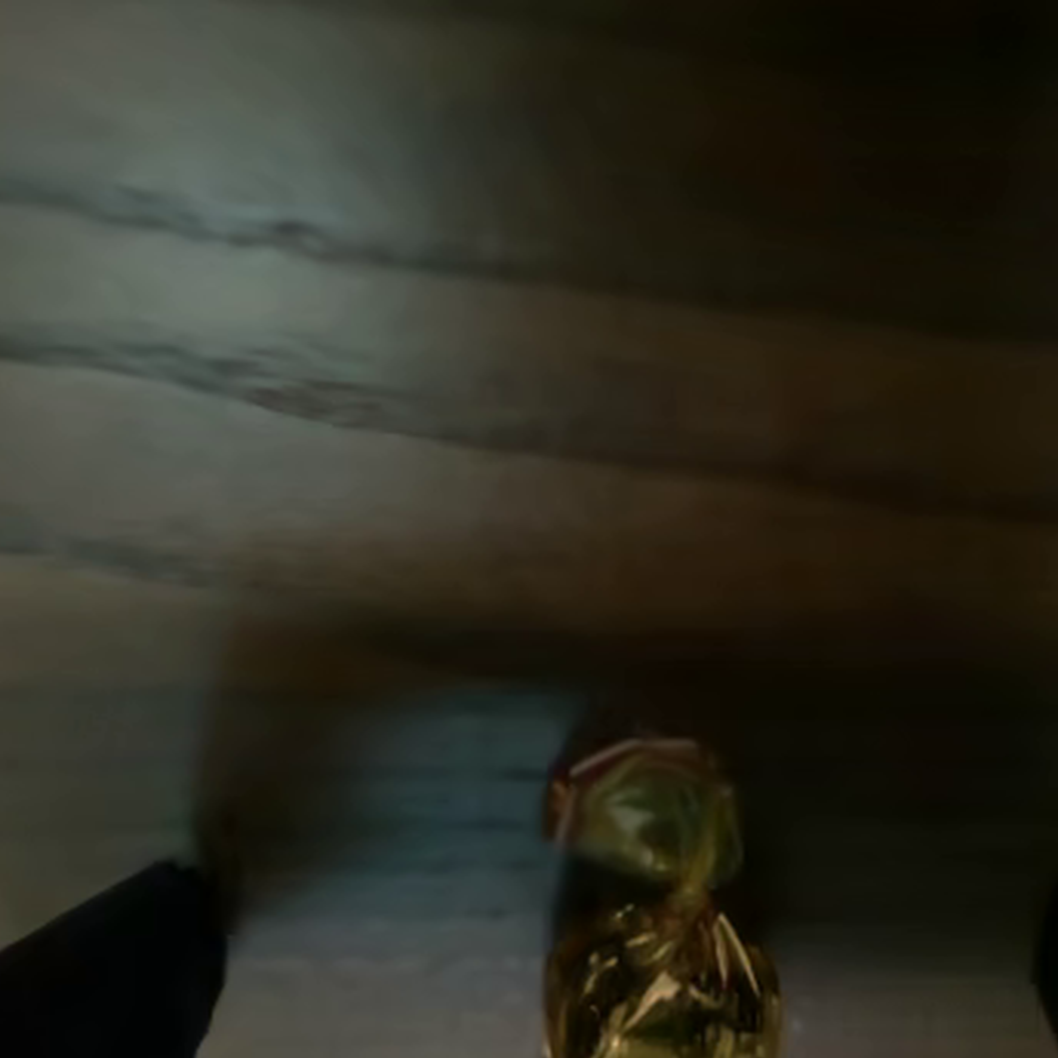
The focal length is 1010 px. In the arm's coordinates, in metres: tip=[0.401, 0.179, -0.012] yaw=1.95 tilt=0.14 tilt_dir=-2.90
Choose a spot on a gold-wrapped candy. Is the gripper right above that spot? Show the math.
Gold-wrapped candy: pixel (662, 1010)
Spot straight below the gripper: (643, 872)
Error right in the picture: about 0.002 m
Error up in the picture: about -0.005 m
Picture right, in the arm's axes = (cos(yaw), sin(yaw)) = (cos(1.95), sin(1.95)) = (-0.370, 0.929)
Picture up, in the arm's axes = (-sin(yaw), cos(yaw)) = (-0.929, -0.370)
Move = error right * picture right + error up * picture up = 0.002 * (-0.370, 0.929) + (-0.005) * (-0.929, -0.370) = (0.004, 0.004) m
Target = tip + move = (0.401, 0.179) + (0.004, 0.004) = (0.405, 0.183) m
Length of the move = sqrt(0.004^2 + 0.004^2) = 0.006 m
Lined up (within 0.02 m)? 0.006 < 0.02, so yes
